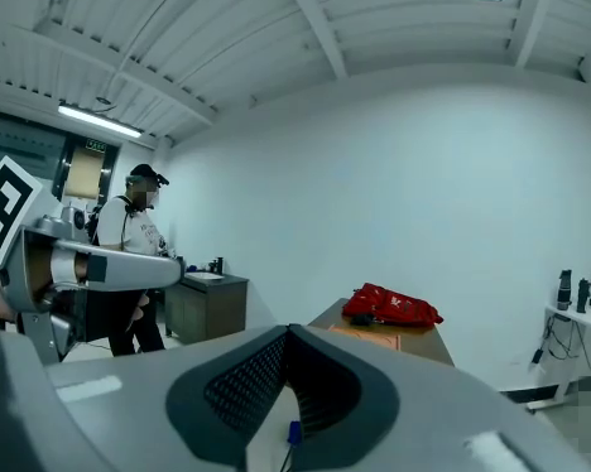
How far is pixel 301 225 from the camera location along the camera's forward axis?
151.6 cm

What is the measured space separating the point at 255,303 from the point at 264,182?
111.8 cm

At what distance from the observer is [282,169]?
5.412 ft

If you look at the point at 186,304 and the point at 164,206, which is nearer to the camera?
the point at 186,304

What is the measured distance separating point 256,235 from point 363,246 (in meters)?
0.93

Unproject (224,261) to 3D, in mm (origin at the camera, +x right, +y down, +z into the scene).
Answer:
(-733, 267, 1879)

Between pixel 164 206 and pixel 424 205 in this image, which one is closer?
pixel 424 205

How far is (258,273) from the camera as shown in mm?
1667

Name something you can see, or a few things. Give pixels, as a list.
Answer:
- box (370, 336)

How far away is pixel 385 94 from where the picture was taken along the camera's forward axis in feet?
4.16

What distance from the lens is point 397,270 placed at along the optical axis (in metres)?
1.16

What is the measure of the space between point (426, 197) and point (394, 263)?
48.5cm

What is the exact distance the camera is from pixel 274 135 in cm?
172.9

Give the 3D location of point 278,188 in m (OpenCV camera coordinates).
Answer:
(-0.149, -0.418, 1.647)

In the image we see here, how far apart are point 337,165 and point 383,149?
1.185ft

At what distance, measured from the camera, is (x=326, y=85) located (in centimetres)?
152.6

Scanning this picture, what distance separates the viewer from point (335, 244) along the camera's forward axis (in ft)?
4.51

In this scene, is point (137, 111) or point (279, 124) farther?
point (137, 111)
